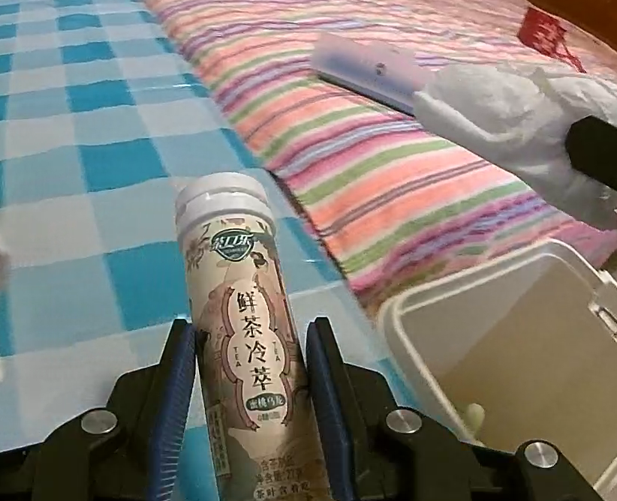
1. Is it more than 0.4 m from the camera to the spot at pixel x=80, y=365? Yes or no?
No.
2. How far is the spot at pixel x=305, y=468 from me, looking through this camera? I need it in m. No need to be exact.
0.10 m.
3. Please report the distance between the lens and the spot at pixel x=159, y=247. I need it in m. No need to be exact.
0.25 m.
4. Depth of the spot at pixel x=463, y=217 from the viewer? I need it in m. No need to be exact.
0.40 m.
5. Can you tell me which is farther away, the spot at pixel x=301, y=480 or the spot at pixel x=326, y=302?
The spot at pixel x=326, y=302.
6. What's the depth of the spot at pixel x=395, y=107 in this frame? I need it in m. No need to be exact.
0.45 m.
